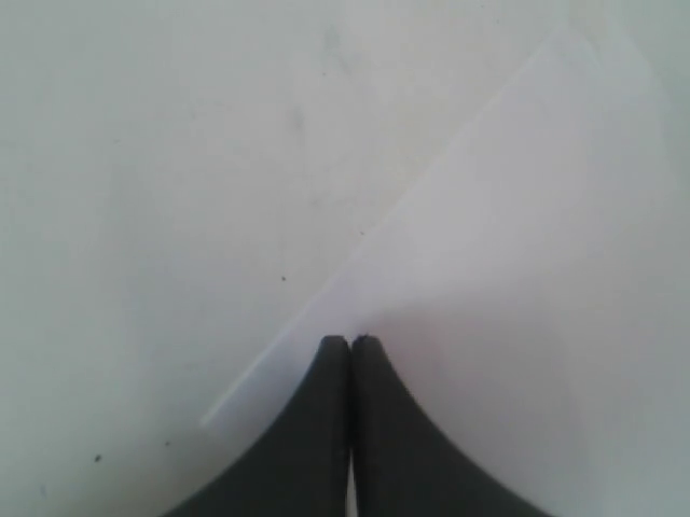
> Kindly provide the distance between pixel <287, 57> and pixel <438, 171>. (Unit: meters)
0.053 meters
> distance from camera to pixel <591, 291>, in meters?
0.172 meters
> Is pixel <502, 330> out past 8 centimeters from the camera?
yep
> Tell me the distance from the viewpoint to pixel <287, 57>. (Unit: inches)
5.5 inches
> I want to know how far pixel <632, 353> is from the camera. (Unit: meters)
0.174 meters
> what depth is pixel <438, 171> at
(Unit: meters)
0.154 meters
